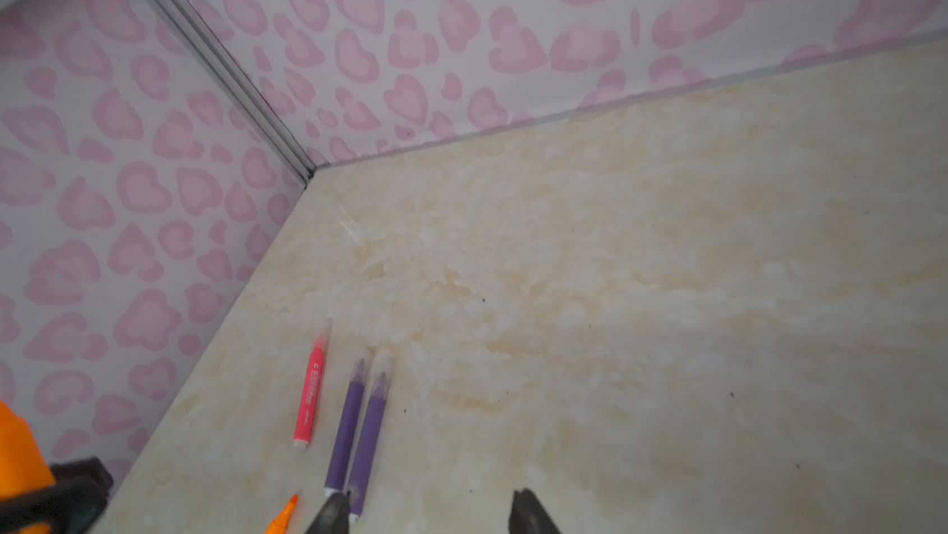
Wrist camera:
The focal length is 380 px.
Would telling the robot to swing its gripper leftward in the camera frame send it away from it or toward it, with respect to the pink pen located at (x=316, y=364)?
toward it
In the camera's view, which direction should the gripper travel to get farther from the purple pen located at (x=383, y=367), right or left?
right
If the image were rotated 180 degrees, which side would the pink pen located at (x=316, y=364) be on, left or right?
right
